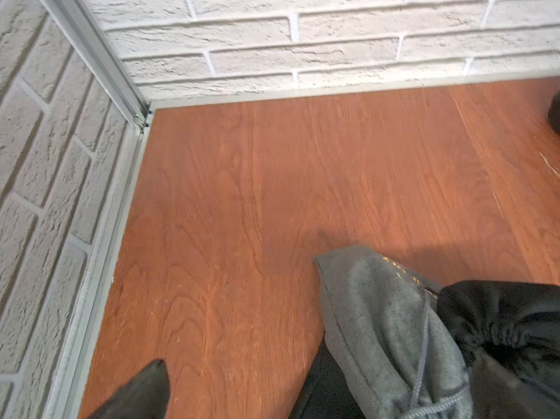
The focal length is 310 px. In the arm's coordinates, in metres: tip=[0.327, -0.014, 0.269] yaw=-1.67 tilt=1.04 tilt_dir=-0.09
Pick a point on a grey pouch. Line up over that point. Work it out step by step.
Grey pouch: pixel (390, 344)
Where the gripper would land: (327, 390)
Error right in the picture ≈ 0.044 m
Error up in the picture ≈ 0.022 m
Picture right, in the arm's axes = (cos(yaw), sin(yaw)) = (cos(-1.67), sin(-1.67)) = (-0.099, -0.995)
Picture up, in the arm's axes = (-sin(yaw), cos(yaw)) = (0.995, -0.099)
Move = error right × picture right + error up × picture up = 0.044 × (-0.099, -0.995) + 0.022 × (0.995, -0.099) = (0.018, -0.046) m
Goal = tip + move = (0.327, -0.014) + (0.018, -0.046) = (0.345, -0.060) m
Distance to move = √(0.018² + (-0.046)²) = 0.049 m
Lined up already (within 0.02 m)? 0.049 ≥ 0.02, so no
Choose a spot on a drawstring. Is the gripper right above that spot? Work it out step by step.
Drawstring: pixel (415, 412)
Where the gripper would land: (327, 390)
Error right in the picture ≈ 0.050 m
Error up in the picture ≈ -0.013 m
Picture right, in the arm's axes = (cos(yaw), sin(yaw)) = (cos(-1.67), sin(-1.67)) = (-0.099, -0.995)
Picture up, in the arm's axes = (-sin(yaw), cos(yaw)) = (0.995, -0.099)
Move = error right × picture right + error up × picture up = 0.050 × (-0.099, -0.995) + (-0.013) × (0.995, -0.099) = (-0.018, -0.048) m
Goal = tip + move = (0.327, -0.014) + (-0.018, -0.048) = (0.309, -0.062) m
Distance to move = √((-0.018)² + (-0.048)²) = 0.051 m
Lined up (within 0.02 m)? 0.051 ≥ 0.02, so no
